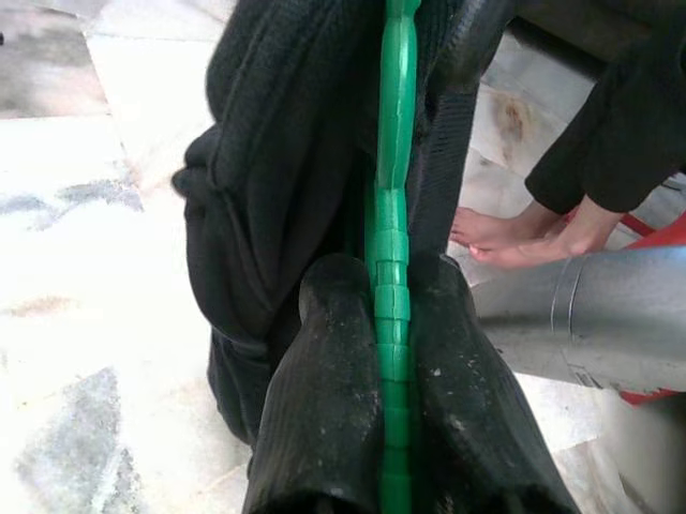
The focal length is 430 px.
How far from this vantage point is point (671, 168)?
58.5 centimetres

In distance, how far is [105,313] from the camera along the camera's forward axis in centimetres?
69.9

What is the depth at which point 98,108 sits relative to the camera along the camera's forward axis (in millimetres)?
828

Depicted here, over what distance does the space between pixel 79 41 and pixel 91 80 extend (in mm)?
102

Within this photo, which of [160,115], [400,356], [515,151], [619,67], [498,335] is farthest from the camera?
[515,151]

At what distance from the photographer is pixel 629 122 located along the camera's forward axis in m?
0.58

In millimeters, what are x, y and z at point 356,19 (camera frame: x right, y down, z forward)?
(3, -41, 72)

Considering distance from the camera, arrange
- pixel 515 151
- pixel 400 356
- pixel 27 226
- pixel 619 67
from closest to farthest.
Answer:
pixel 400 356 < pixel 619 67 < pixel 27 226 < pixel 515 151

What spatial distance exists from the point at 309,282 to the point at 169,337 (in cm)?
69.0

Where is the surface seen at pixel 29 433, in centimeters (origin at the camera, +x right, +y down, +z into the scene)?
(-44.5, 24.4, 61.2)

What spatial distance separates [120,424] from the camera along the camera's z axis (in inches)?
25.31

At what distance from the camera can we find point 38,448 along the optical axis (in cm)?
60.8

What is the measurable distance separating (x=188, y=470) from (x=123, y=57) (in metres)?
0.81

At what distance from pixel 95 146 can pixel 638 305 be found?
2.869 feet

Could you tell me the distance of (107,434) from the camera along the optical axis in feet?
2.08

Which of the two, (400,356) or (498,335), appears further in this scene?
(498,335)

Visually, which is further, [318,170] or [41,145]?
[41,145]

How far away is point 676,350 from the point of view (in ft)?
0.80

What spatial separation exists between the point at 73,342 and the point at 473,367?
761 millimetres

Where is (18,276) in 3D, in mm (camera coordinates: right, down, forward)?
(-519, 23, 688)

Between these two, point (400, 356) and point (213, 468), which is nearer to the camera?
point (400, 356)

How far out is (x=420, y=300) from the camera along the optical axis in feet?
0.25

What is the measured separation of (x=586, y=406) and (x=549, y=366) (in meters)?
0.68
